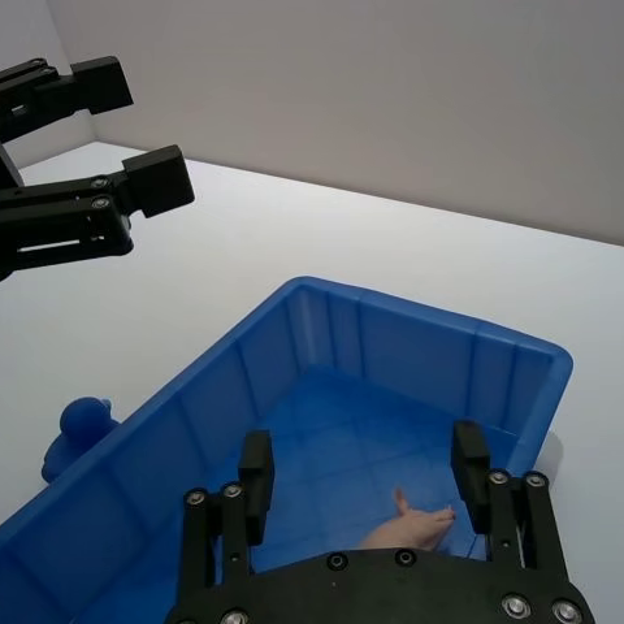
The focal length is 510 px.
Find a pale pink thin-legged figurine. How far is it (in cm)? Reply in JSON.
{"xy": [417, 529], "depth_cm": 23.9}
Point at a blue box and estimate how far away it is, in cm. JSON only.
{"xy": [359, 377], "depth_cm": 35.1}
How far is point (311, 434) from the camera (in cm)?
31.9
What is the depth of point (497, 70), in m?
0.449
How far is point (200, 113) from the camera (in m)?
0.666
